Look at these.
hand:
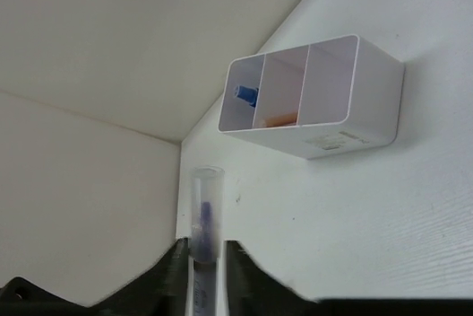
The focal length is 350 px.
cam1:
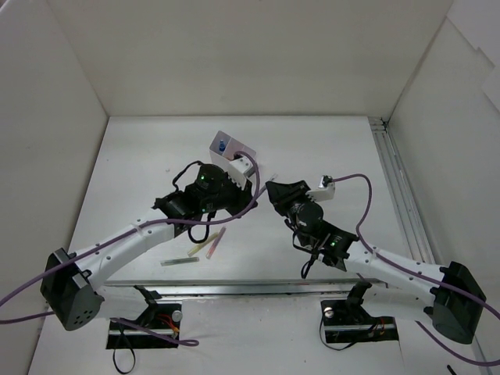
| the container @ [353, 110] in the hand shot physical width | 13.2 centimeters |
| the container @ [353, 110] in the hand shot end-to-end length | 20.0 centimeters |
